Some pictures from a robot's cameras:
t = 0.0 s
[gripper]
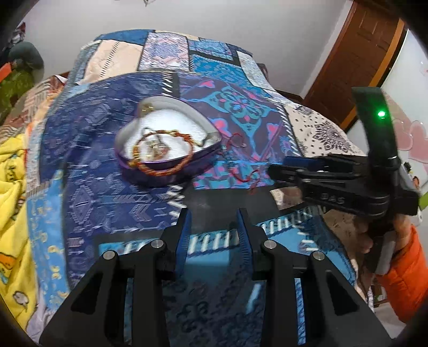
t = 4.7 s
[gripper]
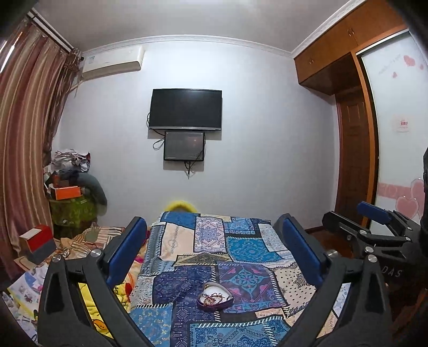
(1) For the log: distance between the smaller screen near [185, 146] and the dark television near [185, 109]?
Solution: 14.8 inches
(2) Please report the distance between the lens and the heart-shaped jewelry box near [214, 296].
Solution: 14.3 inches
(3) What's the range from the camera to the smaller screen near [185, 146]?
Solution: 61.2 inches
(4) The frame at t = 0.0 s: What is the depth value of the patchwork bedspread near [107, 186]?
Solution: 4.8 inches
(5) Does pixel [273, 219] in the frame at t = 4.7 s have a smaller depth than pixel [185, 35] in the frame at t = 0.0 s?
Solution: no
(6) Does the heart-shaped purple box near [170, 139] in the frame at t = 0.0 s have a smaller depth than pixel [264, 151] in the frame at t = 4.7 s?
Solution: yes
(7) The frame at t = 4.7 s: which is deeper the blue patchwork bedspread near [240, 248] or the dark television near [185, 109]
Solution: the dark television
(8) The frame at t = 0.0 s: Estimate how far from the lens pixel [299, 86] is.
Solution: 70.0 inches
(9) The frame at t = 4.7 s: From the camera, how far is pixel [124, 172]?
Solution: 61.2 inches
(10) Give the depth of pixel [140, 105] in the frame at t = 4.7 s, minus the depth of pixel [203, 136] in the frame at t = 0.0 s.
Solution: 54.1 inches
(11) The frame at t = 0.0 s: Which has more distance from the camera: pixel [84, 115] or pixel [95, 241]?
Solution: pixel [84, 115]
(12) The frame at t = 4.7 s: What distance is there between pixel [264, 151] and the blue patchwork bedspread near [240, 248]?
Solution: 47.7 inches
